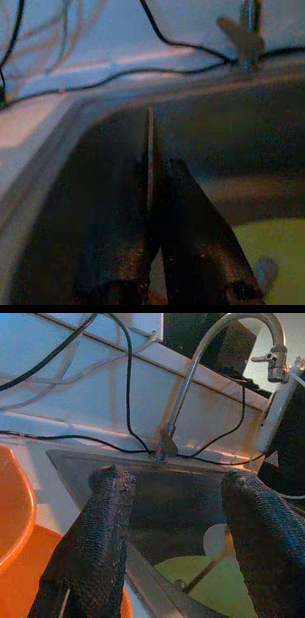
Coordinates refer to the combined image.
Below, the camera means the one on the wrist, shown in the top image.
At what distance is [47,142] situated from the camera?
0.807 feet

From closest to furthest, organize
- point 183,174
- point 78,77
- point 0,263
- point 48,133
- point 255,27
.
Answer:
point 183,174, point 0,263, point 48,133, point 255,27, point 78,77

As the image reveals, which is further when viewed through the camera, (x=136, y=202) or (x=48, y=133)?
(x=48, y=133)

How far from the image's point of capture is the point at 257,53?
32.1cm

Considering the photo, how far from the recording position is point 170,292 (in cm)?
6.3

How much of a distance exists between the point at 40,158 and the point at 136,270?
19.3 centimetres

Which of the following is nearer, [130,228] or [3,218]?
[130,228]

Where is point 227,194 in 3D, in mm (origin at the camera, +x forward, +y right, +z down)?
(350, 101, 56)

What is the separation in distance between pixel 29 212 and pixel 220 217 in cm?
14.3

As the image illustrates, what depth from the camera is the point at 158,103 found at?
0.314 m

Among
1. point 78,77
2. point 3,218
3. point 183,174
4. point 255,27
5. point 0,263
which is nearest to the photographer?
point 183,174

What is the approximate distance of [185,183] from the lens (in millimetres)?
78

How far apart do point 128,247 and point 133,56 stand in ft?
1.226

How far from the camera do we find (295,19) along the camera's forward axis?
0.363 m

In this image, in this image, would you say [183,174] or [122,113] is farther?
[122,113]

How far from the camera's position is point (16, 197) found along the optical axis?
0.569 feet

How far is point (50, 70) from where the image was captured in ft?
1.313

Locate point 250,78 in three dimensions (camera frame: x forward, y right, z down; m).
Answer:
(0.319, 0.121, -0.093)

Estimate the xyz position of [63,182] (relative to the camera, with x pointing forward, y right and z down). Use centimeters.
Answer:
(21.2, -7.7, 2.5)

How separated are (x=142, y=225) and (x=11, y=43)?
353 millimetres

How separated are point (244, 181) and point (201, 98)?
132 mm

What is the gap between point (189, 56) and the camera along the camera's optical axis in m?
0.376

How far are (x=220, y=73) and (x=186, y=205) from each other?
31.4cm
